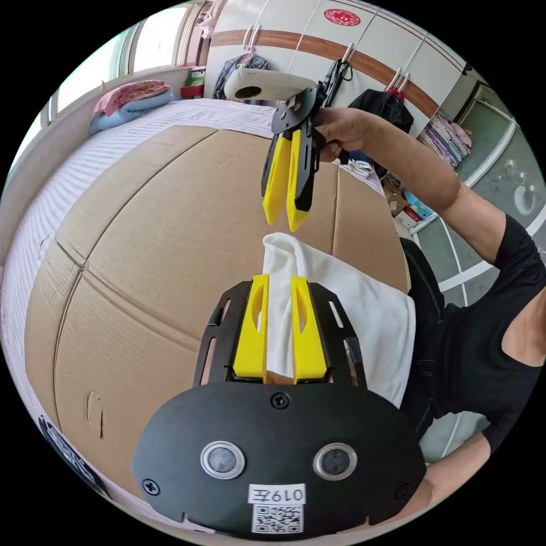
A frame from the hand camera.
[request] Give me the range from the camera to the point at (184, 209). Roughly is fine.
[reply] about 37 cm
[request] What's the z-distance of the point at (208, 199) from the camera? Roughly is fine.
[reply] about 40 cm
[request] Say the depth of the point at (392, 385). Roughly is fine.
[reply] about 27 cm
[request] Say the depth of the point at (173, 336). Roughly is fine.
[reply] about 26 cm
[request] Work out how far the point at (194, 242) is from the camera's viewpoint. Roughly is fine.
[reply] about 34 cm
